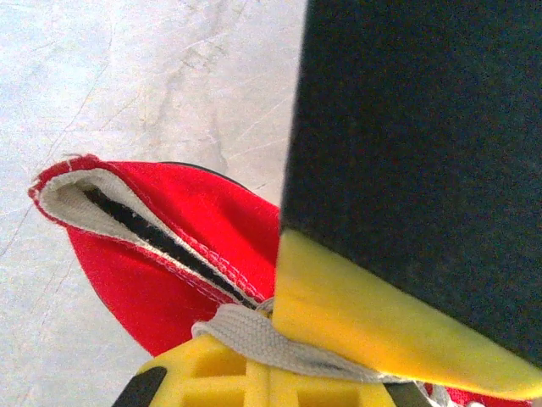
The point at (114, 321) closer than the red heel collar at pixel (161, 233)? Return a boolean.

false

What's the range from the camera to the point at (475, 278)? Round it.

0.04m

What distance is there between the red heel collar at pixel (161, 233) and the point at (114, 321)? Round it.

0.07m

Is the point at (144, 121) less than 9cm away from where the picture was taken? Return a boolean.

false

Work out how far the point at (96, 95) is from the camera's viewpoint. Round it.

0.17m

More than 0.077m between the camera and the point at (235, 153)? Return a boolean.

true

